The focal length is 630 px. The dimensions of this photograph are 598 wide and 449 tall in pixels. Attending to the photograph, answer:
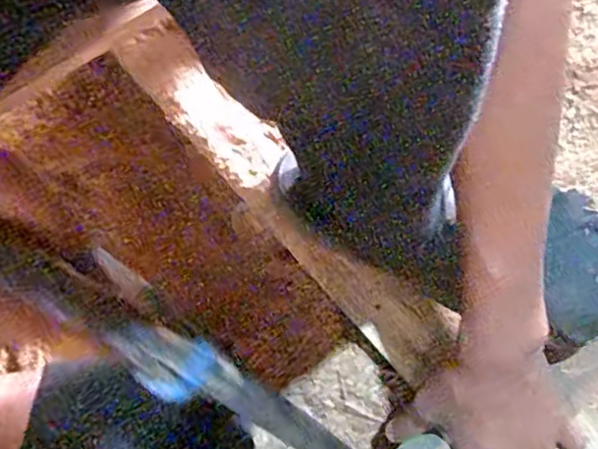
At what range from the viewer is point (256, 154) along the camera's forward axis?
1.694 ft

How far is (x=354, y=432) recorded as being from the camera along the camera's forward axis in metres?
0.488

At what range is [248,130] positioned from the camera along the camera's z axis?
0.518 metres

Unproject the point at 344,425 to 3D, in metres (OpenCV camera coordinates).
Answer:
(0.036, 0.155, 0.491)

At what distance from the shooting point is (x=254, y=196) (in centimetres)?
50.2

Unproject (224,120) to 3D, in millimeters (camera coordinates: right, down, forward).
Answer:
(-58, -83, 518)

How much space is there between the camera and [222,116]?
0.519 metres

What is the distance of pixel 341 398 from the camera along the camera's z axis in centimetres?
48.9

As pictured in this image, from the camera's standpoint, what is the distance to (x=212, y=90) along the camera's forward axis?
52.3cm

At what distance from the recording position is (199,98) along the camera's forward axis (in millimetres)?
522

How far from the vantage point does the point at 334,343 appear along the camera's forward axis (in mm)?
493
